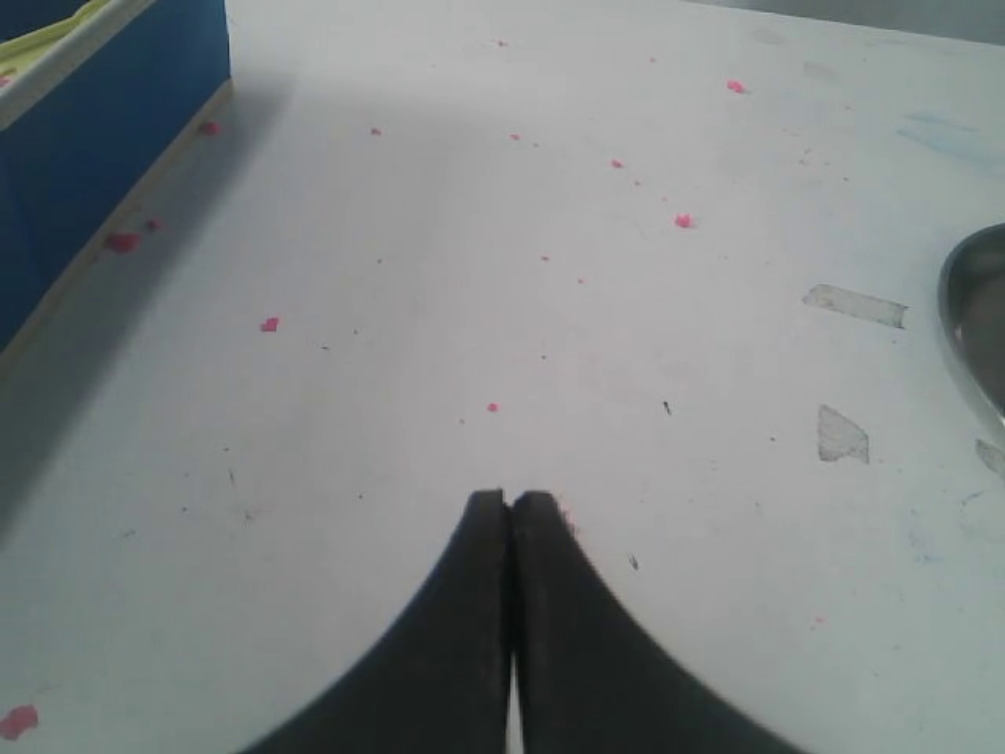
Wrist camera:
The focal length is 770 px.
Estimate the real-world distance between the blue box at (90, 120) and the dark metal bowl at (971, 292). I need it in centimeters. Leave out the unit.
41
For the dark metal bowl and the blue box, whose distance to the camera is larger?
dark metal bowl
